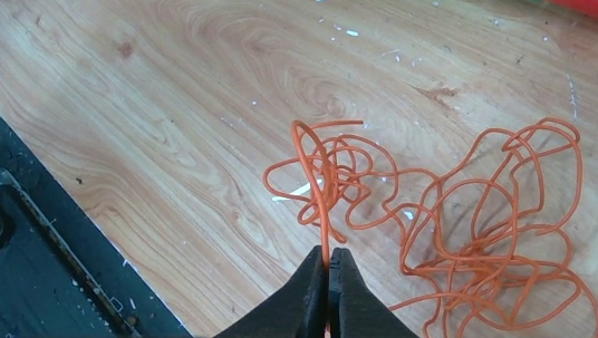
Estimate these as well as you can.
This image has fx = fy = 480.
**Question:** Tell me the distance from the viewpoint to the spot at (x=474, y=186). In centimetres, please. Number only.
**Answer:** 24.3

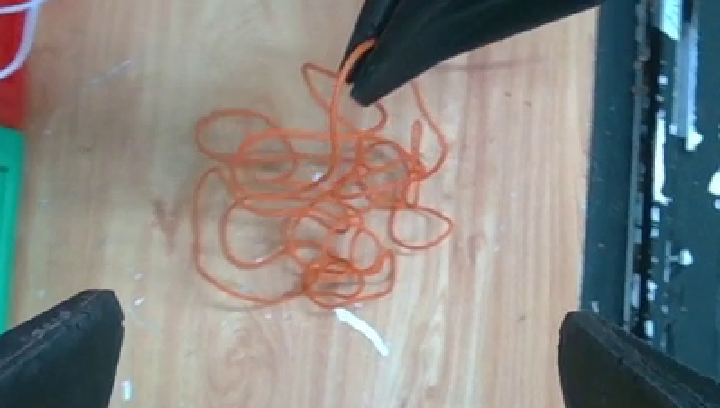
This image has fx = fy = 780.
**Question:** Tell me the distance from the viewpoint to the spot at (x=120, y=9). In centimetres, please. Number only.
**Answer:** 34.6

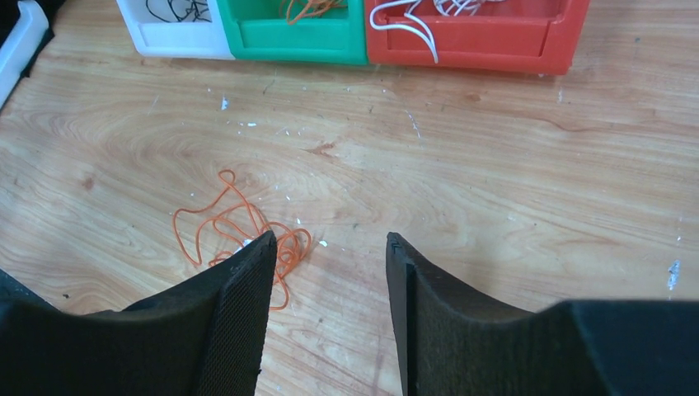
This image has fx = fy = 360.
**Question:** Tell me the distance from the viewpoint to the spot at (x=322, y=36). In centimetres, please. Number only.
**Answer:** 24.6

